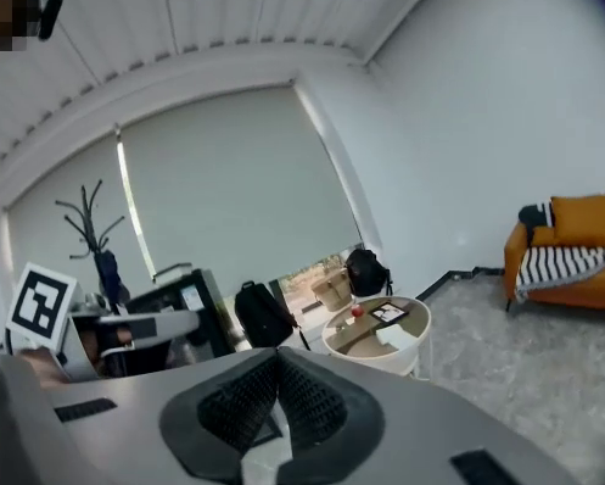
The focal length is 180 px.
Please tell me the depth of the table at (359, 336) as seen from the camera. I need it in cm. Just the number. 93.0
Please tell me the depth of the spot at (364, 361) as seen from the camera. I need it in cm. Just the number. 74.5
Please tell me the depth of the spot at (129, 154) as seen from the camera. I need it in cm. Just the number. 115.5
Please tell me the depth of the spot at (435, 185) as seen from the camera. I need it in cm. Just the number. 192.0
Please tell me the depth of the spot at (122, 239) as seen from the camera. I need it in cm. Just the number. 109.6
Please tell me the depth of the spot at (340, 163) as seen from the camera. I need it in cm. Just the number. 172.7
